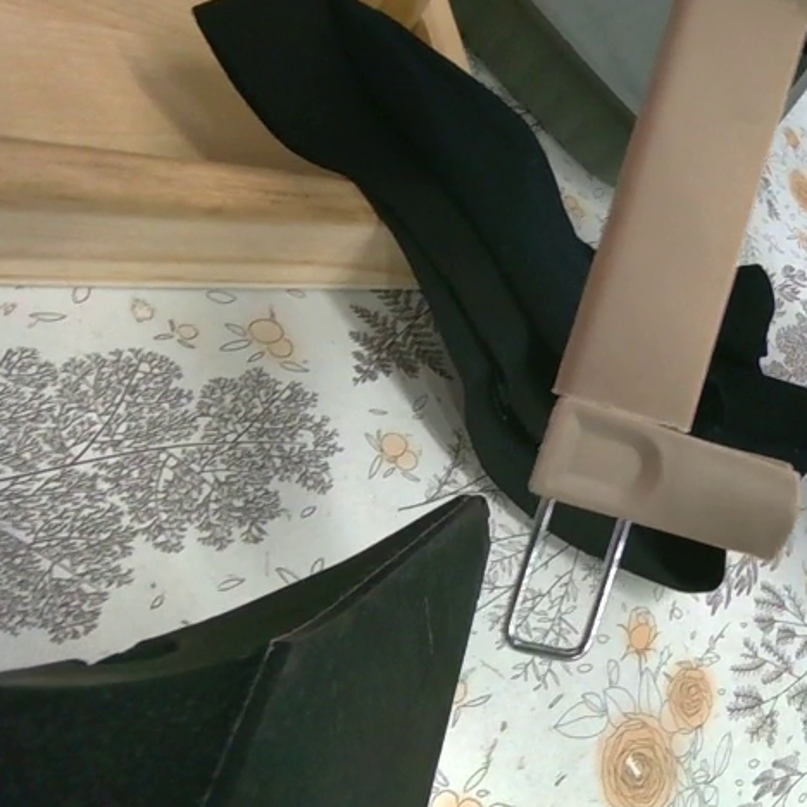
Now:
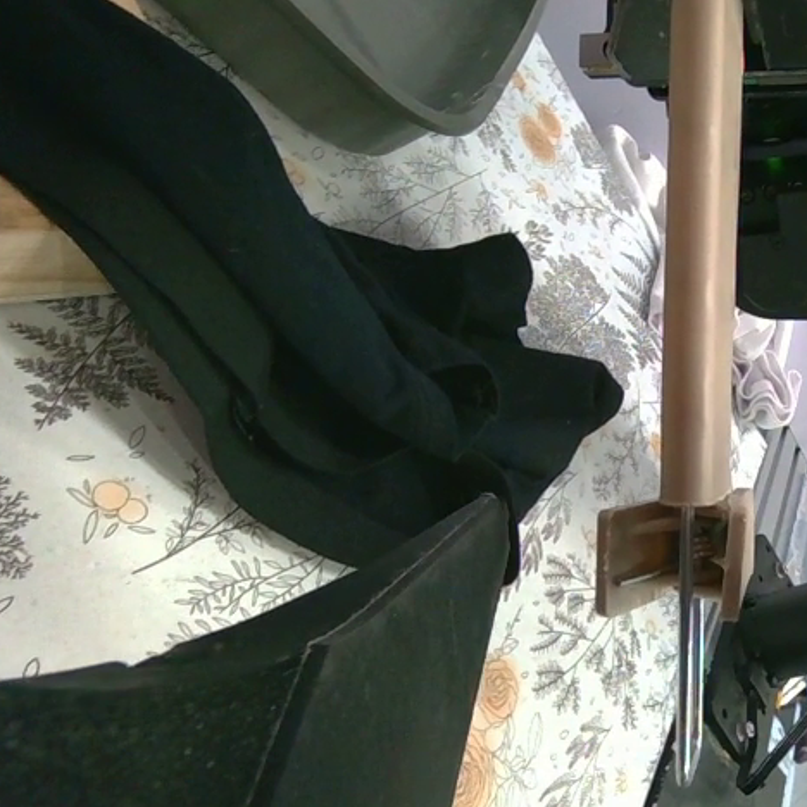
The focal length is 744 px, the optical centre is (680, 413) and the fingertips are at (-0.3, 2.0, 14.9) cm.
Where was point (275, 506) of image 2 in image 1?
[514, 478]
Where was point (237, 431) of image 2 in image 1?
[493, 410]
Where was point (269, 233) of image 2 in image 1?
[536, 241]
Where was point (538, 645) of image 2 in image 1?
[740, 667]
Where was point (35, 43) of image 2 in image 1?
[392, 89]
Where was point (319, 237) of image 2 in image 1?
[582, 253]
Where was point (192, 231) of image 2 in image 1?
[476, 233]
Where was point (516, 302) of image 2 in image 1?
[758, 331]
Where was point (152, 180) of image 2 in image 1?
[453, 190]
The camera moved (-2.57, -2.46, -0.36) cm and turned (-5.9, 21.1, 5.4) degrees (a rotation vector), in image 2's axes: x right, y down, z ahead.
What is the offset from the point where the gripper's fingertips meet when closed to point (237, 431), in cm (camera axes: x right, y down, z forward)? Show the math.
In image 1: (493, 410)
Lens distortion: small
With the camera's turn undone = (493, 410) rotated by (5.9, -21.1, -5.4) degrees = (150, 360)
Shift in x = 150 − 237 = -87 px
Pixels from centre = 150 − 680 = -530 px
Depth = (focal length × move right − pixels from centre × move ahead) / shift = (744 × (-2.57) − (-530) × (-0.36)) / (-87) = (-1912.08 − 190.8) / (-87) = -2102.88 / (-87) = 24.2 cm
Right of the camera ≈ -14.6 cm
Down from the camera ≈ 0.6 cm
From the fingertips = (right, down, depth) − fingertips = (-14.6, 0.6, 24.2) − (-0.3, 2.0, 14.9) = (-14.3, -1.4, 9.3) cm
Would the fingertips close on that exact spot? no
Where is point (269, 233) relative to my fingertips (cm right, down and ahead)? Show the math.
In image 1: (536, 241)
Lens distortion: small
With the camera's turn undone = (536, 241) rotated by (5.9, -21.1, -5.4) degrees = (179, 153)
Shift in x = 179 − 269 = -90 px
Pixels from centre = 179 − 680 = -501 px
Depth = (focal length × move right − pixels from centre × move ahead) / shift = (744 × (-2.57) − (-501) × (-0.36)) / (-90) = (-1912.08 − 180.36) / (-90) = -2092.44 / (-90) = 23.2 cm
Right of the camera = (x − centre x) × depth / focal length = (269 − 680) × 23.2 / 744 = -12.8 cm
Down from the camera = (y − centre y) × depth / focal length = (233 − 413) × 23.2 / 744 = -5.6 cm
From the fingertips = (right, down, depth) − fingertips = (-12.8, -5.6, 23.2) − (-0.3, 2.0, 14.9) = (-12.5, -7.6, 8.3) cm
Would the fingertips close on that exact spot? no
